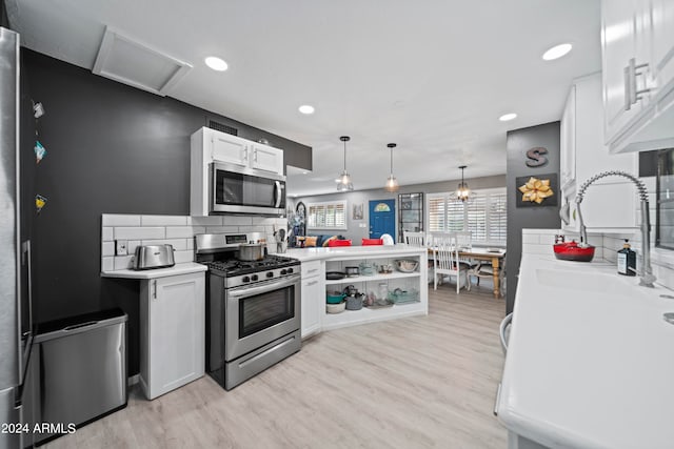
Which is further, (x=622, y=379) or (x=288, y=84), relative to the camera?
(x=288, y=84)

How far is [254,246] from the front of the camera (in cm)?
246

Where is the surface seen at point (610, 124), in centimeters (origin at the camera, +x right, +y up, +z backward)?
(110, 40, -106)

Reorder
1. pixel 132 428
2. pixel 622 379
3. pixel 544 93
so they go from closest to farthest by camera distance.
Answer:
1. pixel 622 379
2. pixel 132 428
3. pixel 544 93

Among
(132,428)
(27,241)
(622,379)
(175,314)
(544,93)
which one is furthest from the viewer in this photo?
(544,93)

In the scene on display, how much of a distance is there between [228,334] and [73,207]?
142cm

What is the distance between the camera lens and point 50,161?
1.79m

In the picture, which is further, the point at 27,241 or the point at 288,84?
the point at 288,84

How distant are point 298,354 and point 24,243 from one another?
2017mm

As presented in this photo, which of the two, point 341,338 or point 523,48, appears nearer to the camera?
point 523,48

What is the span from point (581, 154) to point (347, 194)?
7392mm

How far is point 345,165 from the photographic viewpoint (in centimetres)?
519

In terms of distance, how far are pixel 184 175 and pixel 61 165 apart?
0.79 meters

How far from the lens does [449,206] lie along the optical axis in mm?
6988

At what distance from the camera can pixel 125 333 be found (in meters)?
1.81

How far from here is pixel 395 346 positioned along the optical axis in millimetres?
2621

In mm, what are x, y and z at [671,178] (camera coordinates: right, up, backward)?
(1637, 227, -1289)

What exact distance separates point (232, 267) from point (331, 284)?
1410mm

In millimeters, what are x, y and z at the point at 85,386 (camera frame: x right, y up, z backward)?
(-1550, -1001, -1625)

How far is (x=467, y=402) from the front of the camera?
70.7 inches

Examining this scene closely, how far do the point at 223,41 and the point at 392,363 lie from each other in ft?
9.04

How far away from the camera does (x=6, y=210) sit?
2.94 ft

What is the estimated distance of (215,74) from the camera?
6.75 feet
